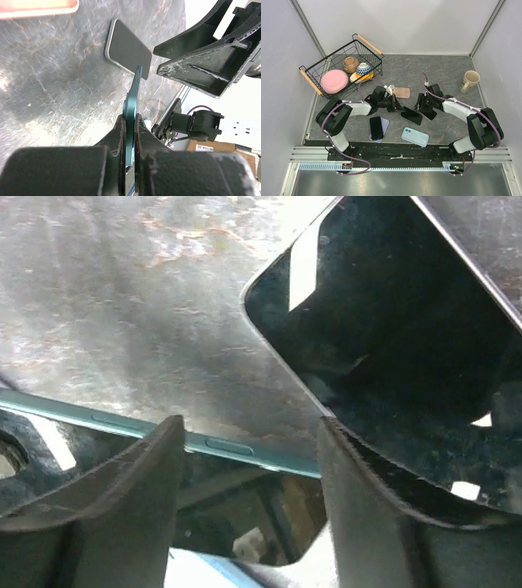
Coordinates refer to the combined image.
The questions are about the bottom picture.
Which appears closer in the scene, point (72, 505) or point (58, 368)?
point (72, 505)

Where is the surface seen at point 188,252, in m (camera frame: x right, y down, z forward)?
(-0.029, -0.056, 0.169)

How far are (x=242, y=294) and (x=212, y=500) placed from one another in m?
0.082

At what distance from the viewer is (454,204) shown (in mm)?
122

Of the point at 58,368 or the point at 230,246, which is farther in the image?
the point at 58,368

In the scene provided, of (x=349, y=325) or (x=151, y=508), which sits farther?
(x=349, y=325)

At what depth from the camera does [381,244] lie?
4.98 inches

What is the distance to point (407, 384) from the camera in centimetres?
14.4

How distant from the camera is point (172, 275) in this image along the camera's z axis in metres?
0.178

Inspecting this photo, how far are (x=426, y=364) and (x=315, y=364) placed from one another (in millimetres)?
38

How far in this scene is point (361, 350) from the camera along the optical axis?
0.146 m

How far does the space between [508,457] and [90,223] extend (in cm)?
18.8

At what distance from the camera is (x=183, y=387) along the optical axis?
0.668 ft

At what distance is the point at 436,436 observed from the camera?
0.149 m

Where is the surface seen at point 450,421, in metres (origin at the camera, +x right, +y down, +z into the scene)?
(0.063, 0.010, 0.144)

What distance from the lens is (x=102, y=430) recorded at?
0.493 ft

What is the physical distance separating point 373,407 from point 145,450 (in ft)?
0.270
